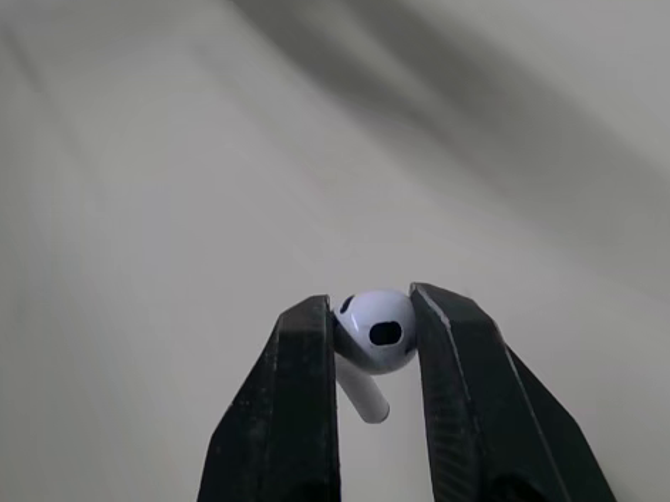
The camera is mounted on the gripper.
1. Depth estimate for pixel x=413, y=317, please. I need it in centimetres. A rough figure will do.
about 9 centimetres
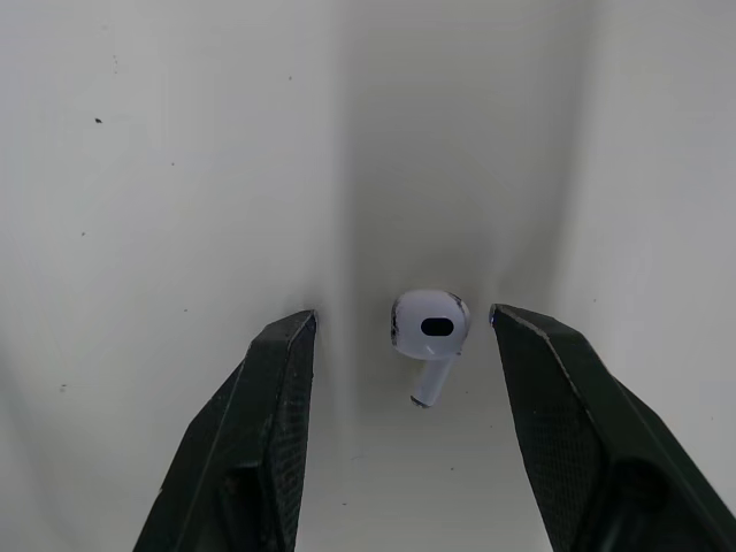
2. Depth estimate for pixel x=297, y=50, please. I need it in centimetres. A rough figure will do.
about 8 centimetres
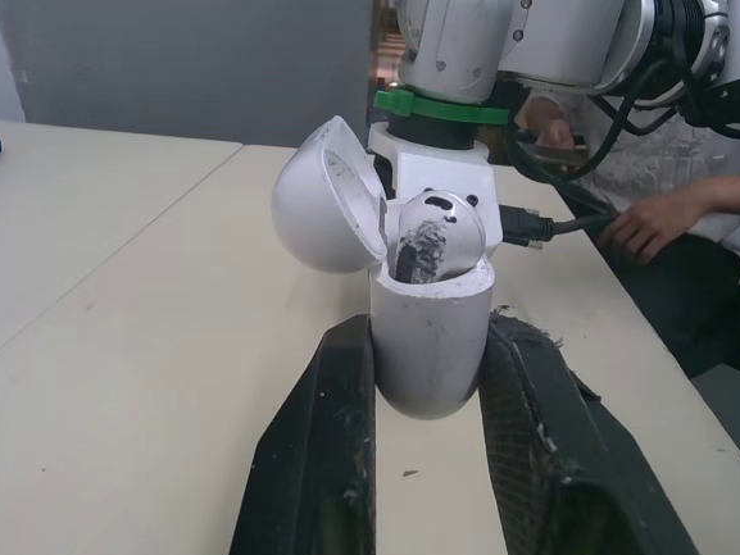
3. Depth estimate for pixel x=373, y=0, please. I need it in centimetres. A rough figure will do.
about 70 centimetres
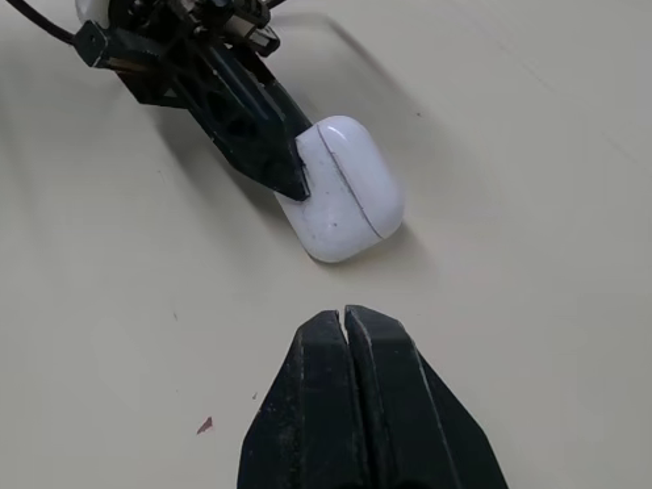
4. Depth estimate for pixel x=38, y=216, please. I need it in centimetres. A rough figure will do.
about 22 centimetres
